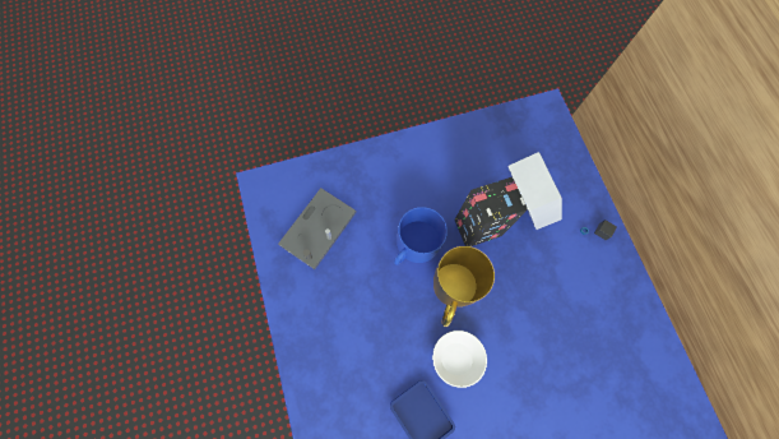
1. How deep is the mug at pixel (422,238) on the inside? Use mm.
75 millimeters
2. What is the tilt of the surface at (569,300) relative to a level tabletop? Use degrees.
0 deg
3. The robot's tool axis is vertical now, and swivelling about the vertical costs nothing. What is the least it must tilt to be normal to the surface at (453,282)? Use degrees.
0 deg
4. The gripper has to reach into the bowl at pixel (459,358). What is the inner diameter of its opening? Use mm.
87 millimeters
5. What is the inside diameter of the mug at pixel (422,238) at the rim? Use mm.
81 millimeters
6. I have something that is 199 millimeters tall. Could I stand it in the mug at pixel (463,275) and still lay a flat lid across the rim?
no
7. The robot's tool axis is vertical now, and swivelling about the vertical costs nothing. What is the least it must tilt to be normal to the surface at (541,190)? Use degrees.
23 deg
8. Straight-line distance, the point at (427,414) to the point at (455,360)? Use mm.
100 millimeters
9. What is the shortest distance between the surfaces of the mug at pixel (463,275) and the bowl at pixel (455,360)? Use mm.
16 millimeters
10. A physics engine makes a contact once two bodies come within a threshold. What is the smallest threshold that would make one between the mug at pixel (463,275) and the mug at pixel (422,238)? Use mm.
17 millimeters
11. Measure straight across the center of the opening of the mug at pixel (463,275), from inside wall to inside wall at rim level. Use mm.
88 millimeters
